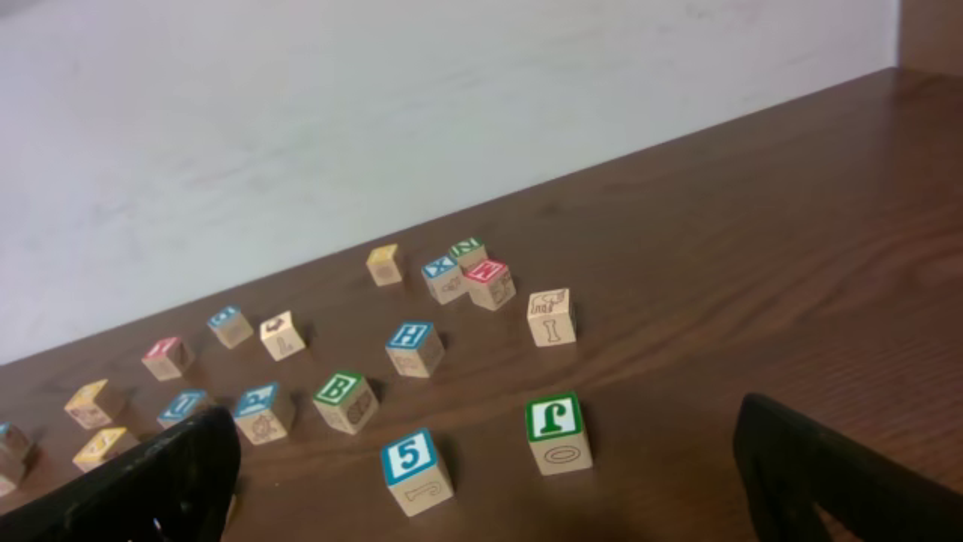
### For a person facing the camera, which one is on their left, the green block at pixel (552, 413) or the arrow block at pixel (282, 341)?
the green block

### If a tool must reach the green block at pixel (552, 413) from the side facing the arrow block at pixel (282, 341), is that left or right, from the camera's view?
left

